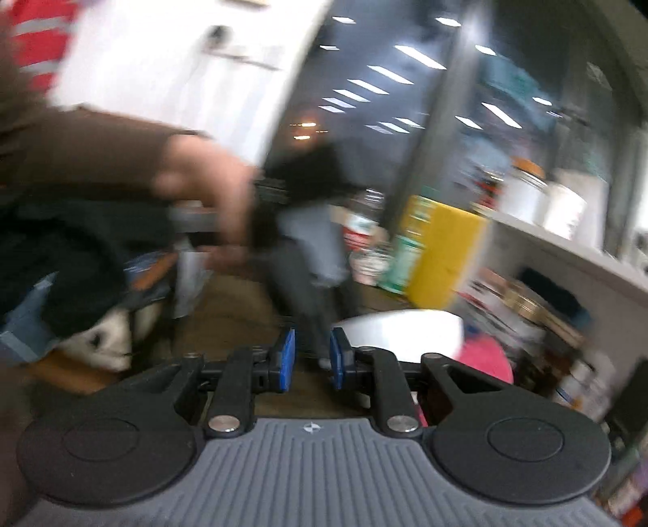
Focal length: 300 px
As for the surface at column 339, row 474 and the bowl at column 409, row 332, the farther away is the bowl at column 409, row 332.
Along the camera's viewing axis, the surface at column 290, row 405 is 22.7 cm out.
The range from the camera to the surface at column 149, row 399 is 6.2 cm.
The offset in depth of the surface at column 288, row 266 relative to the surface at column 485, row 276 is -31.2 cm.
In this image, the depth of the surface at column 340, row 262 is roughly 22.1 cm.
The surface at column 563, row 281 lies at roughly 44.9 cm from the camera.
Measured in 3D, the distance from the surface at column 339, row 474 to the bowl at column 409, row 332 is 19.3 cm.
